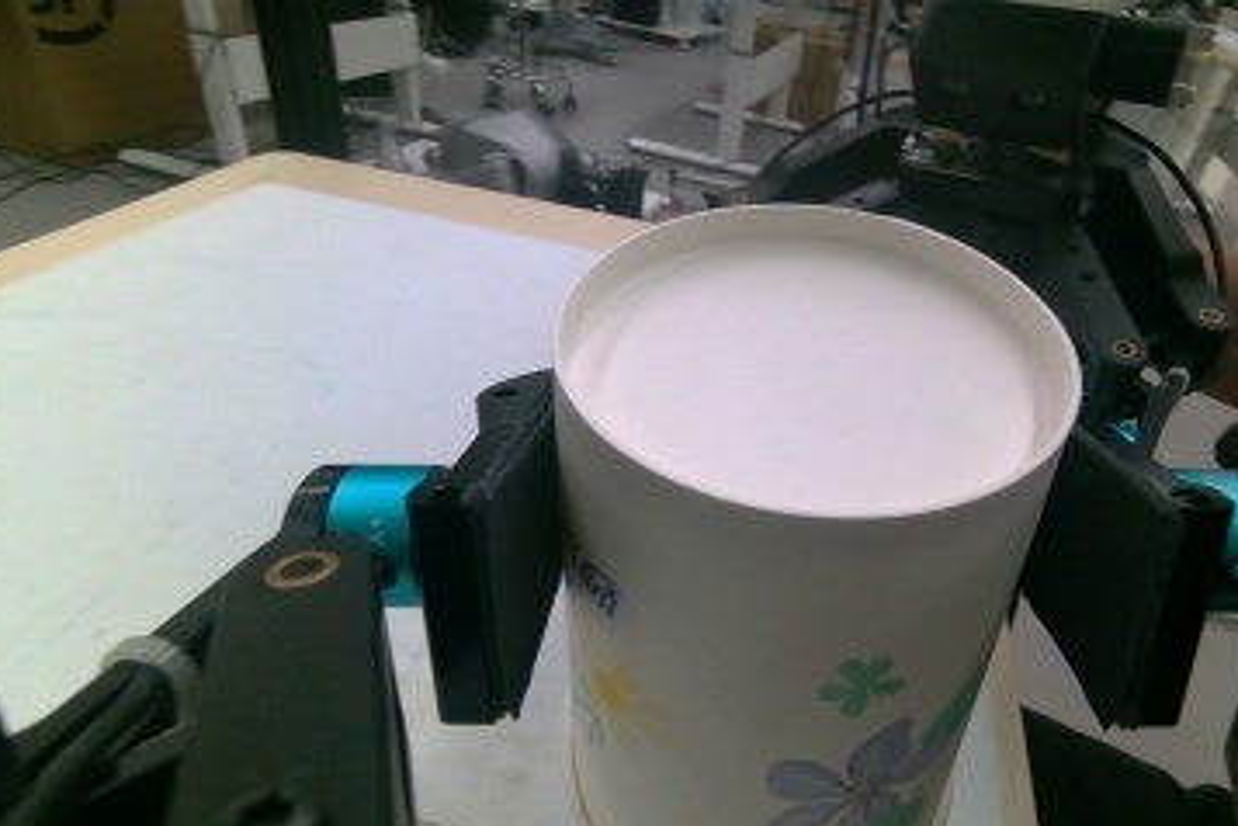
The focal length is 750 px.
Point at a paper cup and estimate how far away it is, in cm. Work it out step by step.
Position in the image: (820, 386)
Opposite edges: (566, 520), (1035, 520)
Apparent span = 1035 - 566 = 469 px
True span: about 5.0 cm
Depth = focal length * true span / apparent span = 750 * 5.0 / 469 = 8.0 cm
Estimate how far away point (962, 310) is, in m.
0.094
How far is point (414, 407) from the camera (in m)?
0.353
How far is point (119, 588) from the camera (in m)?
0.252
